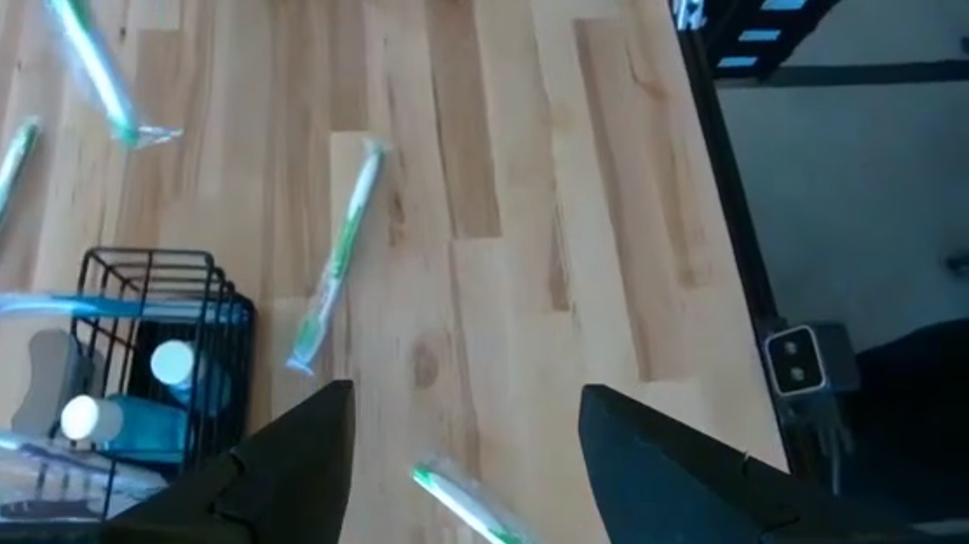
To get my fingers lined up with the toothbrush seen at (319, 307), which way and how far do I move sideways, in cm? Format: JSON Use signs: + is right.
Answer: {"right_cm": -8.0}
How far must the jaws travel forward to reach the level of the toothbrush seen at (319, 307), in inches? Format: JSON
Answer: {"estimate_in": 11.6}
